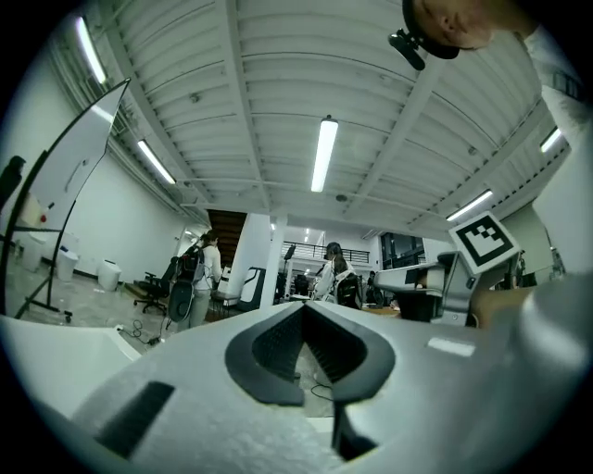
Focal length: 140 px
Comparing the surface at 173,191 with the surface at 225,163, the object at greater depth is the surface at 173,191.
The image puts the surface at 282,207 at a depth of 3.29 m.
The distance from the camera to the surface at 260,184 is 2.50 m.
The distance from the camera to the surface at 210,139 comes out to 1.78 m.
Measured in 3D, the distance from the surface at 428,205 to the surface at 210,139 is 4.54 m.
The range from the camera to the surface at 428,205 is 2.51 m.
